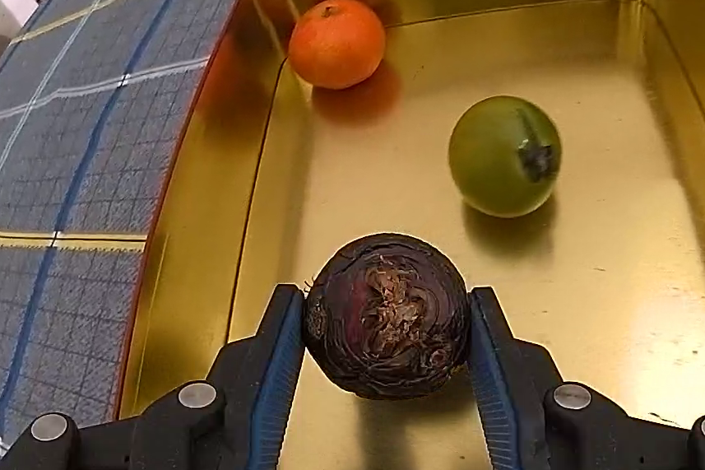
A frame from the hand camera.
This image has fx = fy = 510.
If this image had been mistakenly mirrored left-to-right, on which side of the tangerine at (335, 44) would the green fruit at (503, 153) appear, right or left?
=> left
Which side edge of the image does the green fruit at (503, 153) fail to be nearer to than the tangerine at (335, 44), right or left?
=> left
